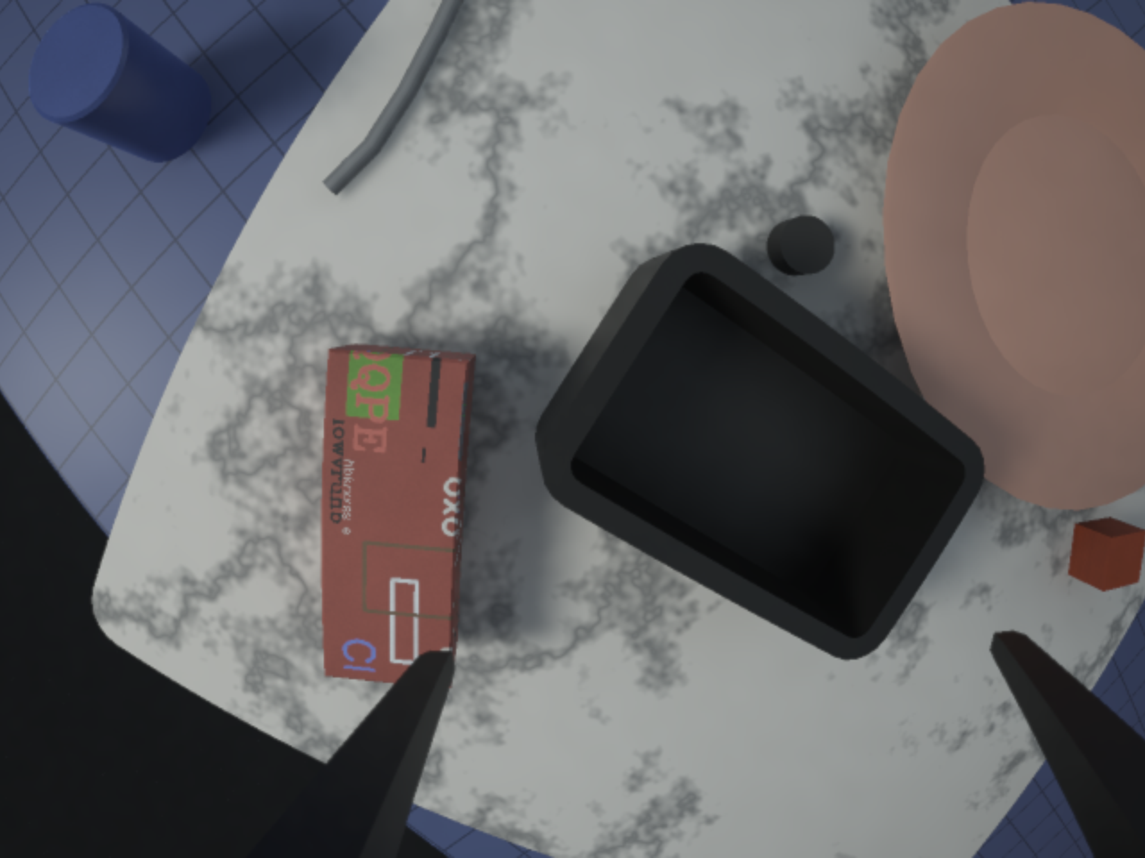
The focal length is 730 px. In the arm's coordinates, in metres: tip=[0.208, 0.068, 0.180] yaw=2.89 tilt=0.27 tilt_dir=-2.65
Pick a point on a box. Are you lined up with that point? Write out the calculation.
Box: at (392, 506)
Going straight down, the gripper lands at: (612, 477)
Error right in the image ~ -0.061 m
Error up in the image ~ 0.003 m
Image right, in the arm's axes = (cos(yaw), sin(yaw)) = (cos(2.89), sin(2.89)) = (-0.969, 0.249)
Image up, in the arm's axes = (-sin(yaw), cos(yaw)) = (-0.249, -0.969)
Move = error right * image right + error up * image up = -0.061 * (-0.969, 0.249) + 0.003 * (-0.249, -0.969) = (0.058, -0.018) m
New position = tip + move = (0.208, 0.068) + (0.058, -0.018) = (0.266, 0.050) m
Distance to move = sqrt(0.058**2 + (-0.018)**2) = 0.061 m
Lined up (within 0.02 m)? 0.061 >= 0.02, so no
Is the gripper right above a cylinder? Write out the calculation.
Cylinder: at (118, 84)
Going straight down, the gripper lands at: (612, 477)
Error right in the image ~ -0.123 m
Error up in the image ~ 0.111 m
Image right, in the arm's axes = (cos(yaw), sin(yaw)) = (cos(2.89), sin(2.89)) = (-0.969, 0.249)
Image up, in the arm's axes = (-sin(yaw), cos(yaw)) = (-0.249, -0.969)
Move = error right * image right + error up * image up = -0.123 * (-0.969, 0.249) + 0.111 * (-0.249, -0.969) = (0.092, -0.138) m
New position = tip + move = (0.208, 0.068) + (0.092, -0.138) = (0.300, -0.070) m
Distance to move = sqrt(0.092**2 + (-0.138)**2) = 0.166 m
Lined up (within 0.02 m)? 0.166 >= 0.02, so no
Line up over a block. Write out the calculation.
Block: at (1106, 553)
Going straight down, the gripper lands at: (612, 477)
Error right in the image ~ 0.184 m
Error up in the image ~ -0.040 m
Image right, in the arm's axes = (cos(yaw), sin(yaw)) = (cos(2.89), sin(2.89)) = (-0.969, 0.249)
Image up, in the arm's axes = (-sin(yaw), cos(yaw)) = (-0.249, -0.969)
Move = error right * image right + error up * image up = 0.184 * (-0.969, 0.249) + (-0.040) * (-0.249, -0.969) = (-0.168, 0.085) m
New position = tip + move = (0.208, 0.068) + (-0.168, 0.085) = (0.040, 0.153) m
Distance to move = sqrt((-0.168)**2 + 0.085**2) = 0.188 m
Already lined up (within 0.02 m)? 0.188 >= 0.02, so no
